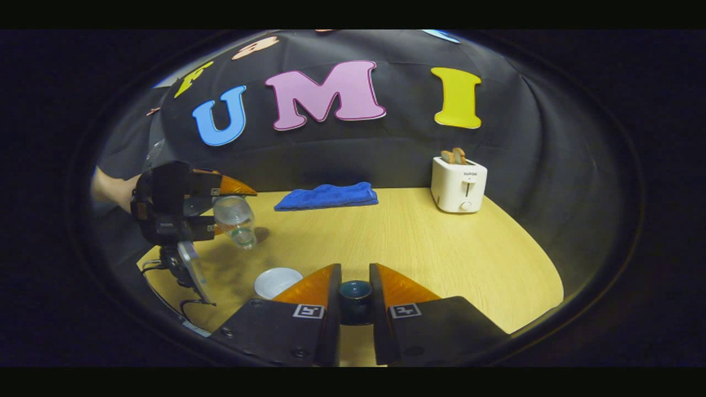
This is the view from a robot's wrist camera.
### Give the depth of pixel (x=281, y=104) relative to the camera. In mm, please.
About 488 millimetres from the camera.

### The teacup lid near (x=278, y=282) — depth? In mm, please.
It's about 264 millimetres away.

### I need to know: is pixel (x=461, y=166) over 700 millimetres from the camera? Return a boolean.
false

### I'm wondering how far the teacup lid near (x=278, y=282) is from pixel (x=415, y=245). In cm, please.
Just about 29.3 centimetres.

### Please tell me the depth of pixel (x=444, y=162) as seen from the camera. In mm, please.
I'd estimate 461 millimetres.

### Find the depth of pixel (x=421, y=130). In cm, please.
51.0 centimetres from the camera.

